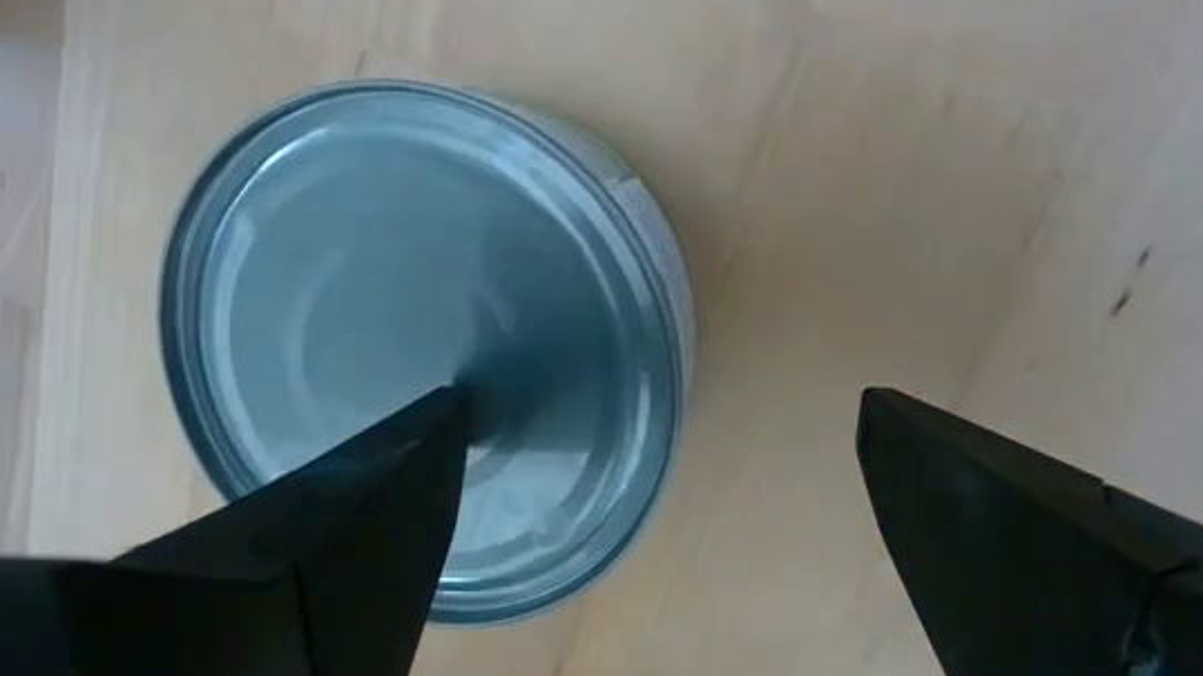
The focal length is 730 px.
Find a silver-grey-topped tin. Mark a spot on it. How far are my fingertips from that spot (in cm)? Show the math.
Where the fingertips would meet: pixel (642, 417), depth ≈ 11.0 cm
Silver-grey-topped tin: pixel (427, 329), depth ≈ 10.1 cm
Forward = object depth - fingertip depth = 10.1 - 11.0 = -0.9 cm
Right of the fingertips ≈ -3.1 cm
Down from the fingertips ≈ -1.4 cm
Distance = √(forward² + right² + down²) = √((-0.9)² + (-3.1)² + (-1.4)²) = 3.5 cm
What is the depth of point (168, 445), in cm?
15.1
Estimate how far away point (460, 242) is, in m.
0.10
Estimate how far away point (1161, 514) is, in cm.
6.8
